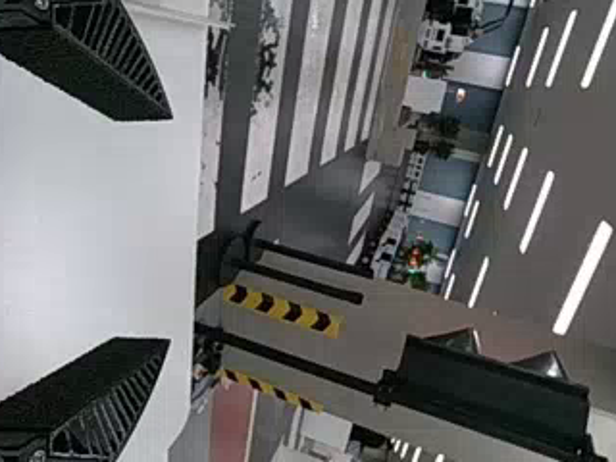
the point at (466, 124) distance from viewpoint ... 45.8 ft.
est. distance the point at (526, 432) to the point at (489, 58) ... 47.0 ft.
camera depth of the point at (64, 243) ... 1.5 ft.
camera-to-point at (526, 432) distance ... 5.1 ft.
